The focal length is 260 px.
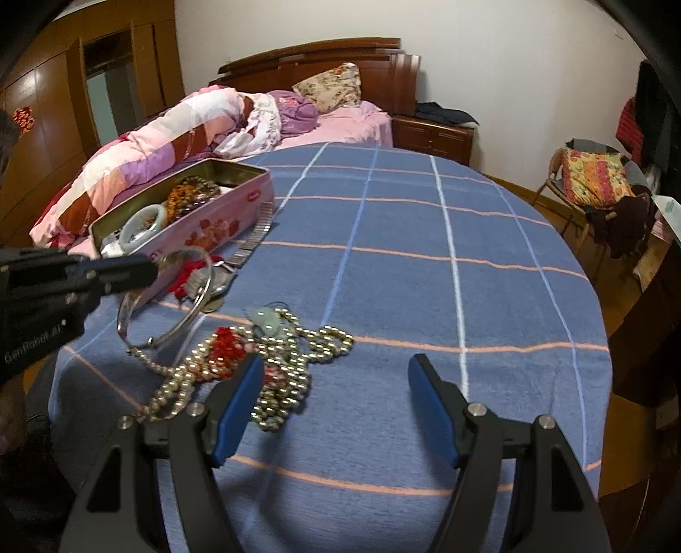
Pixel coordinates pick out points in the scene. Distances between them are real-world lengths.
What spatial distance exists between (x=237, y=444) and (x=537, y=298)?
0.222 metres

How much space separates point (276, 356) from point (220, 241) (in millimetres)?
149

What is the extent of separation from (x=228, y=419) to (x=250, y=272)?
0.153 meters

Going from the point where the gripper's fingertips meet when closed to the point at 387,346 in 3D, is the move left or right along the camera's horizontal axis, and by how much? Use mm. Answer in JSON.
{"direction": "right", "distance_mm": 33}

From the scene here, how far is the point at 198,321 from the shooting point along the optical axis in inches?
6.95

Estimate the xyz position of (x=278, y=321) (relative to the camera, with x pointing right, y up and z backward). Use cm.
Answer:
(-3.5, -2.0, -16.9)

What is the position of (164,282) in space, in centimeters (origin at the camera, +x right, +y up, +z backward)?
(-15.0, 0.8, -20.1)

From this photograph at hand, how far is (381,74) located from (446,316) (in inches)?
72.54

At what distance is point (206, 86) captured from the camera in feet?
6.534

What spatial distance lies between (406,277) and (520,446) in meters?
0.151

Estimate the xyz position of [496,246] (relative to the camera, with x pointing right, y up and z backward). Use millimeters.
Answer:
(156, 42, -210)

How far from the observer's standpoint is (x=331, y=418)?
12.6cm

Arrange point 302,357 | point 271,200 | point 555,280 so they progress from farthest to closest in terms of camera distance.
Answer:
point 271,200, point 555,280, point 302,357

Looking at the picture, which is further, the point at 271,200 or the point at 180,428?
the point at 271,200

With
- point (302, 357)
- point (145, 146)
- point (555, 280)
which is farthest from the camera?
point (145, 146)

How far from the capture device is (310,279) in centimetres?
20.0

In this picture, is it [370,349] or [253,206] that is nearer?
[370,349]

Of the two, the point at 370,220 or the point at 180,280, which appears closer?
the point at 180,280

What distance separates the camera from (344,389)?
137mm

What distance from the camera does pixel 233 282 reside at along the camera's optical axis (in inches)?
8.00

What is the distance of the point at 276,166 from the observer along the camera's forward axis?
0.358 m

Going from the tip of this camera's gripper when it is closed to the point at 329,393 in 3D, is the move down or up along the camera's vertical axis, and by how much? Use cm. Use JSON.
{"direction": "down", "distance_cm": 2.0}

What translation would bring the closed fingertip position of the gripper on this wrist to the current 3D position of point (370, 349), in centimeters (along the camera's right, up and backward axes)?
(2.3, 0.1, -2.5)

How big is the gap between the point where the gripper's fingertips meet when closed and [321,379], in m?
0.020

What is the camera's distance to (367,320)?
0.558 ft

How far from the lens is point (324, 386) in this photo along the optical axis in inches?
5.49

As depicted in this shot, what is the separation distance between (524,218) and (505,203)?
0.113 feet
